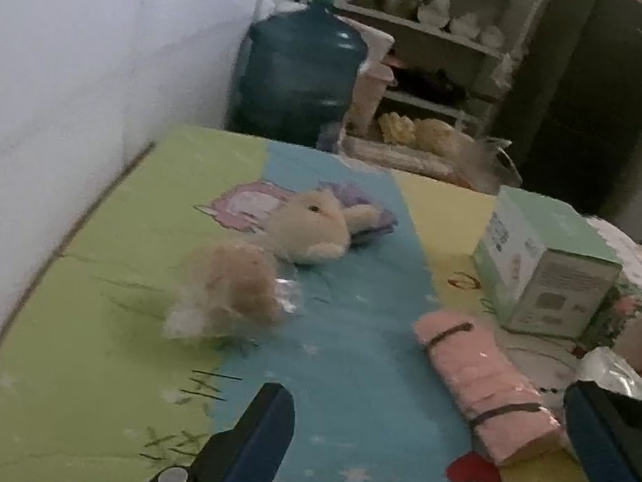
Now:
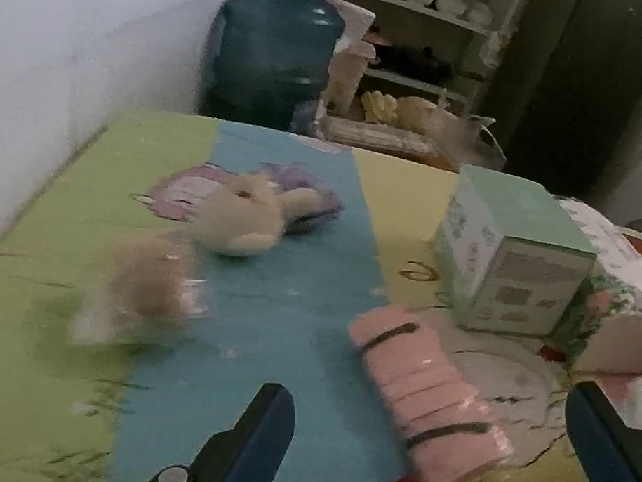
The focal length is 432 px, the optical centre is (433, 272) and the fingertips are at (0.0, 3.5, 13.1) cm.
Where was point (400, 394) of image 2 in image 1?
[464, 381]
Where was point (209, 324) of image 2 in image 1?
[293, 322]
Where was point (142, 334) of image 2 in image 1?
[236, 329]
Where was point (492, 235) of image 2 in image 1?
[534, 247]
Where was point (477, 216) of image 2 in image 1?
[519, 231]
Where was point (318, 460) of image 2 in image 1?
[397, 438]
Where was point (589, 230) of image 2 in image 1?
[612, 245]
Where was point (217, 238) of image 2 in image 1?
[290, 247]
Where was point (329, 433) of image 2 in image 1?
[404, 415]
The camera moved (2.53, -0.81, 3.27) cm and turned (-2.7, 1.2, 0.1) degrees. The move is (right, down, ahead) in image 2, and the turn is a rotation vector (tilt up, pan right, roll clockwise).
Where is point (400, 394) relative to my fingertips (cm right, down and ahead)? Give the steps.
In image 1: (464, 381)
Lens distortion: small
With the camera's turn undone = (464, 381) rotated by (2.7, -1.2, -0.1) degrees = (455, 359)
Parallax in x = 455 - 400 = 55 px
Pixels from centre = 455 - 433 = 22 px
Depth = (focal length * move right - pixels from centre * move ahead) / parallax = (432 * 2.53 - 22 * 3.27) / 55 = (1092.96 - 71.94) / 55 = 1021.02 / 55 = 18.6 cm
Right of the camera = (x - centre x) * depth / focal length = (400 - 433) * 18.6 / 432 = -1.4 cm
Down from the camera = (y - centre y) * depth / focal length = (394 - 272) * 18.6 / 432 = 5.3 cm
Offset = (right, down, depth) - fingertips = (-1.4, 5.3, 18.6) - (0.0, 3.5, 13.1) = (-1.4, 1.8, 5.5) cm
Between the fingers? no
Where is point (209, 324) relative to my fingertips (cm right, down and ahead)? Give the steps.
In image 1: (293, 322)
Lens distortion: too large to triangulate
Estimated depth: about 18.3 cm
Right of the camera: about -10.5 cm
Down from the camera: about 2.4 cm
Offset = (right, down, depth) - fingertips = (-10.5, 2.4, 18.3) - (0.0, 3.5, 13.1) = (-10.5, -1.1, 5.2) cm
Between the fingers? no
